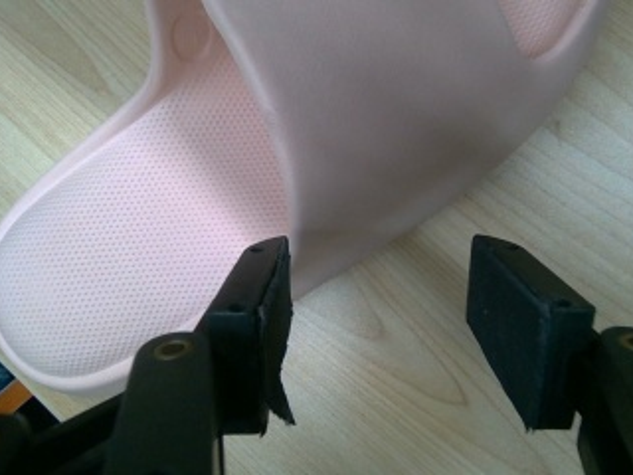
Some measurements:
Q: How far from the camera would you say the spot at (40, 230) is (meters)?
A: 0.158 m.
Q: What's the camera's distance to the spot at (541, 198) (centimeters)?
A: 15.4 cm.
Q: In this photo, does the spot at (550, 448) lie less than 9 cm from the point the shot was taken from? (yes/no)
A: No.
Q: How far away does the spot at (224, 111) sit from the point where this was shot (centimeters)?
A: 15.0 cm.
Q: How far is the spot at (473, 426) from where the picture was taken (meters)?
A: 0.157 m.
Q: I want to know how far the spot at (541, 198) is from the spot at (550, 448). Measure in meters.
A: 0.092 m.
